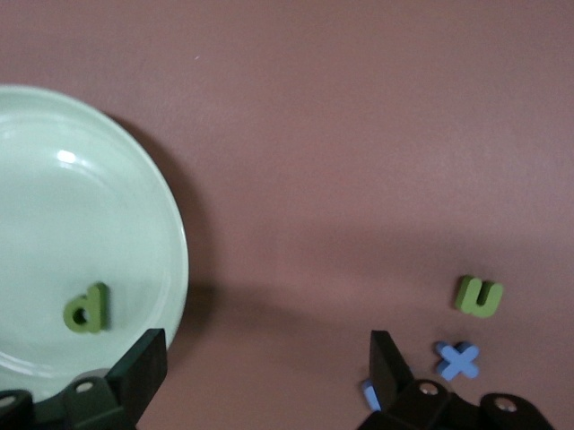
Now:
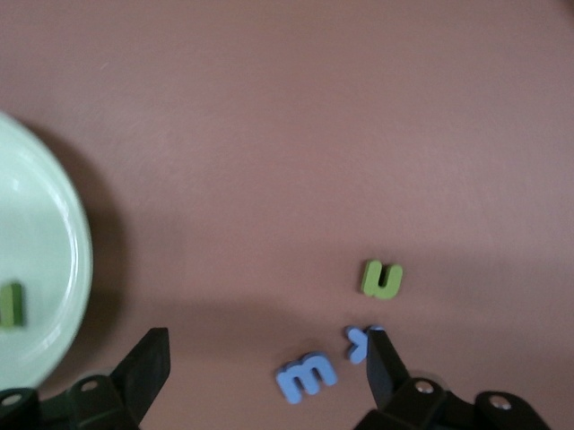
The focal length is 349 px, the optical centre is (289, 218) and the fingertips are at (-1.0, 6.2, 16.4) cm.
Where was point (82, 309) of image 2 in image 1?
[180, 309]
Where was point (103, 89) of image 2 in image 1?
[194, 84]
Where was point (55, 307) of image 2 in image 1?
[140, 312]
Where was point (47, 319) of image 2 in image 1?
[133, 323]
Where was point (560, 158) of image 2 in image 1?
out of view
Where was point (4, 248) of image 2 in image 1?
[89, 248]
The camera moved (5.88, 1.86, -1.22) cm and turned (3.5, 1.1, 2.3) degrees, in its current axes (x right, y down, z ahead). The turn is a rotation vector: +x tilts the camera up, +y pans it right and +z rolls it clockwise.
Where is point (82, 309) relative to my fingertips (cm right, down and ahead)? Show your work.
Match in image 1: (180, 309)
Lens distortion: small
With the camera's turn undone = (180, 309) rotated by (-3.5, -1.1, -2.3) degrees = (175, 337)
Shift in x = 175 - 82 = 93 px
Pixels from centre = 175 - 289 = -114 px
Depth = (focal length * move right - pixels from centre * move ahead) / shift = (349 * 5.88 - (-114) * (-1.22)) / 93 = (2052.12 - 139.08) / 93 = 1913.04 / 93 = 20.6 cm
Right of the camera ~ -12.4 cm
Down from the camera ~ 5.4 cm
Offset = (right, down, depth) - fingertips = (-12.4, 5.4, 20.6) - (-1.0, 6.2, 16.4) = (-11.4, -0.8, 4.2) cm
Between the fingers? no
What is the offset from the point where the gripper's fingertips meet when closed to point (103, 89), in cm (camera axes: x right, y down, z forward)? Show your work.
Match in image 1: (194, 84)
Lens distortion: small
With the camera's turn undone = (194, 84) rotated by (-3.5, -1.1, -2.3) degrees = (184, 111)
Shift in x = 184 - 103 = 81 px
Pixels from centre = 184 - 289 = -105 px
Depth = (focal length * move right - pixels from centre * move ahead) / shift = (349 * 5.88 - (-105) * (-1.22)) / 81 = (2052.12 - 128.1) / 81 = 1924.02 / 81 = 23.8 cm
Right of the camera ~ -12.9 cm
Down from the camera ~ -8.9 cm
Offset = (right, down, depth) - fingertips = (-12.9, -8.9, 23.8) - (-1.0, 6.2, 16.4) = (-11.9, -15.1, 7.4) cm
Between the fingers? no
